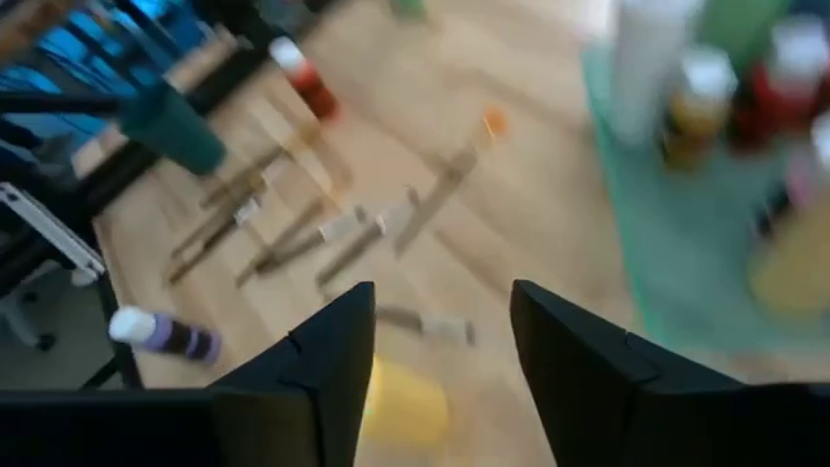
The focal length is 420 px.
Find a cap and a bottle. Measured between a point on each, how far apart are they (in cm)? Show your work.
Cap: at (131, 323), depth ≈ 34.3 cm
Bottle: at (702, 99), depth ≈ 27.4 cm
Gap across the image ≈ 45.1 cm
Depth gap = 34.3 − 27.4 = 6.9 cm
Straight-line distance = √(gap across the image² + depth gap²) = √(45.1² + 6.9²) = 45.6 cm
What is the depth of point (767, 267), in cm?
27.1
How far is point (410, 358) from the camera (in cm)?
35.2
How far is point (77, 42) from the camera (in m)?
2.37
